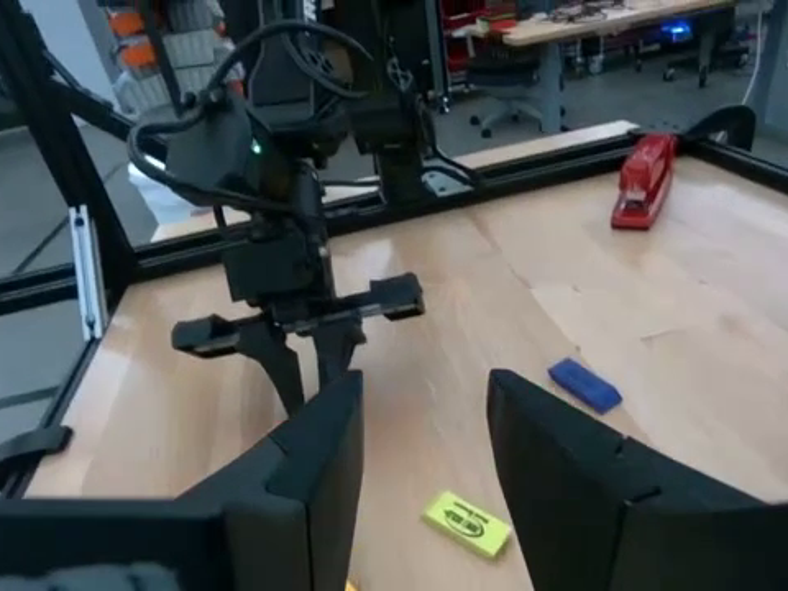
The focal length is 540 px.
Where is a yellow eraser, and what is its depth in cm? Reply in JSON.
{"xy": [460, 519], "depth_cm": 29.2}
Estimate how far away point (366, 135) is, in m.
0.598
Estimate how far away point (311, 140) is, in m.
0.382
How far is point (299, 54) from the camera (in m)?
0.379
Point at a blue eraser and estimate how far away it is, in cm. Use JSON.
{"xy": [598, 394], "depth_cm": 35.2}
